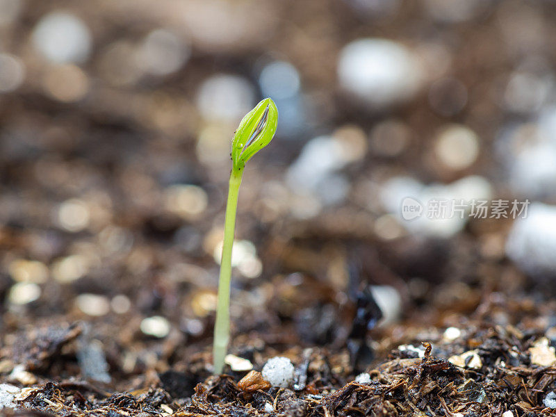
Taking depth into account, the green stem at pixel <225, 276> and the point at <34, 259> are 4 cm apart.
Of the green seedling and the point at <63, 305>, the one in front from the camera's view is the green seedling.
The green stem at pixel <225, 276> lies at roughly 7 cm from the camera.
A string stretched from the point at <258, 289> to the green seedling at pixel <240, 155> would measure 3 cm.
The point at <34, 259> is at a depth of 10 cm.
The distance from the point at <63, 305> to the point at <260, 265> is 3 cm.
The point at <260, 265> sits 10 cm from the camera.
